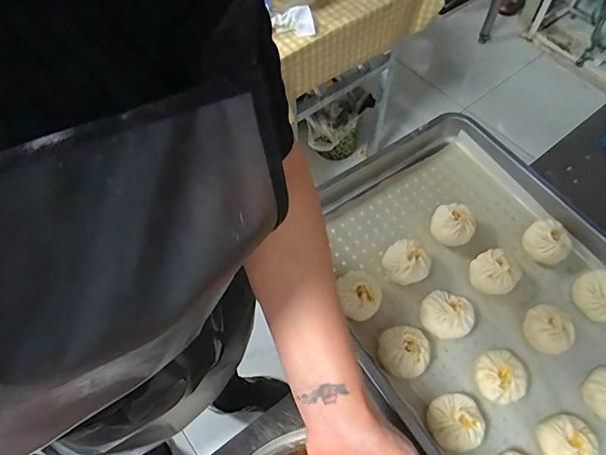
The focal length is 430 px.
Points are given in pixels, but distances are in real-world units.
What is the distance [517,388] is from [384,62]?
3.512 feet

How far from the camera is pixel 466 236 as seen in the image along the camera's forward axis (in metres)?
0.620

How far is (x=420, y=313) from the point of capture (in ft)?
1.879

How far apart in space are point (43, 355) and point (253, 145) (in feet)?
0.492

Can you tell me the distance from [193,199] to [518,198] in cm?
59.5

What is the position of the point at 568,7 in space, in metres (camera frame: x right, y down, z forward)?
(1.271, -1.054, 2.079)

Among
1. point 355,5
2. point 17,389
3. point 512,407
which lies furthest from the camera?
point 355,5

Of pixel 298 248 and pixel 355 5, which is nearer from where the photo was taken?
pixel 298 248

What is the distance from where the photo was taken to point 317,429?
0.356 meters

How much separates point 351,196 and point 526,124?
5.119ft

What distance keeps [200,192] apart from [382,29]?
1.090 metres

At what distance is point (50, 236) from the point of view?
19.5 centimetres

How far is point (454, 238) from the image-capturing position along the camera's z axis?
0.621 m

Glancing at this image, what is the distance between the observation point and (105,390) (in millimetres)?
265

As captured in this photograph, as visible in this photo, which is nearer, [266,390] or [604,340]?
[604,340]

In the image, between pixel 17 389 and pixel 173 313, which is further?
pixel 173 313

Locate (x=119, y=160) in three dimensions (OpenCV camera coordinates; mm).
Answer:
(-89, -32, 210)

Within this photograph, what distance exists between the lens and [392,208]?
690 millimetres

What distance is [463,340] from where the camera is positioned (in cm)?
57.9

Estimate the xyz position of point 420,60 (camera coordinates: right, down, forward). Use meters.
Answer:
(0.576, -0.817, 2.124)

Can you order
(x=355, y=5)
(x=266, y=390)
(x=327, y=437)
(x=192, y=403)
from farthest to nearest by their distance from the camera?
1. (x=266, y=390)
2. (x=355, y=5)
3. (x=192, y=403)
4. (x=327, y=437)

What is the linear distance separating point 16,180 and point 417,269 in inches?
19.59

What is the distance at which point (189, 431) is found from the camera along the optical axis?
1.248 meters
